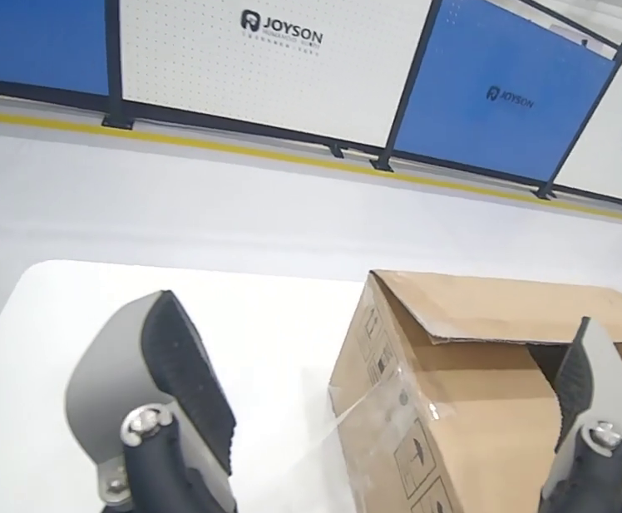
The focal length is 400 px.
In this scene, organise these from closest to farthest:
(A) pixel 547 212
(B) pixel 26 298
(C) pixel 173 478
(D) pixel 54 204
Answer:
1. (C) pixel 173 478
2. (B) pixel 26 298
3. (D) pixel 54 204
4. (A) pixel 547 212

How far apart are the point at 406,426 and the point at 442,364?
51 mm

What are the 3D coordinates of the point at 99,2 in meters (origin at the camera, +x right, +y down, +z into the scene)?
(-0.915, -1.097, 1.949)

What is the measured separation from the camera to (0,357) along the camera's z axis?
0.392m

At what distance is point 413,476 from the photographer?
23.1cm

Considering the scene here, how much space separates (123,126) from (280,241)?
1134 millimetres

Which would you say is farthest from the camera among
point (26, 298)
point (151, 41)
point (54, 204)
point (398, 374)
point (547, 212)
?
point (547, 212)

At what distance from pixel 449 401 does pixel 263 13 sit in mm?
2255

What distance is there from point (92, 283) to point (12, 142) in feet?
5.980

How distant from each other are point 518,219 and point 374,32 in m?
1.408

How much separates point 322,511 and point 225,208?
5.383ft

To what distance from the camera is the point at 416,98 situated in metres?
2.422

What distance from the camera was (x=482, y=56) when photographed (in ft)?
7.572

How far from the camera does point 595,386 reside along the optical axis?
83mm

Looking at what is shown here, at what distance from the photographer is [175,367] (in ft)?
0.320

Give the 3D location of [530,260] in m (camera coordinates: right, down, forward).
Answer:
(1.233, 0.013, 2.084)

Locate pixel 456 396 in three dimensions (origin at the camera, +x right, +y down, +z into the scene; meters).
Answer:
(0.095, 0.091, 0.243)

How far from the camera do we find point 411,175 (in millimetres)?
2628

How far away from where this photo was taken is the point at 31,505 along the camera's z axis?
0.296 m

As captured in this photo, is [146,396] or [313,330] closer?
[146,396]

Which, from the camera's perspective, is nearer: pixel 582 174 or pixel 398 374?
pixel 398 374

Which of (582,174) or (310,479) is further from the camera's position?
(582,174)

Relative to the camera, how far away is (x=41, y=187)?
1687 mm
